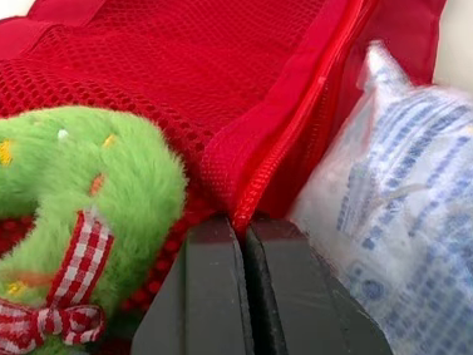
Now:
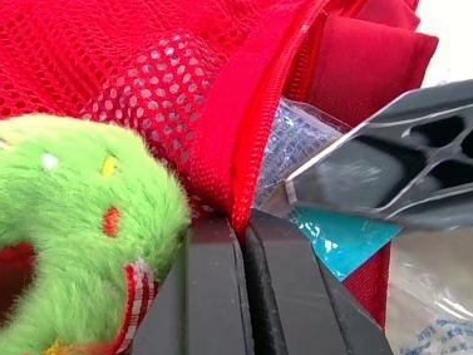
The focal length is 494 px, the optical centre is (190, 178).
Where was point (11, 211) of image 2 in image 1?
moved
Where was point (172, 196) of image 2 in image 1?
moved
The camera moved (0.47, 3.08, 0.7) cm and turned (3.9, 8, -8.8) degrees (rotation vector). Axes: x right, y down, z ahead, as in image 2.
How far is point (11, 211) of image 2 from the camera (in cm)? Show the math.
Same point in image 1: it moved, so can't triangulate
Depth by eye ≈ 8.0 cm
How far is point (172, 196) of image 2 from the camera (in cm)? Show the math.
Same point in image 1: it moved, so can't triangulate
Depth by eye ≈ 9.0 cm
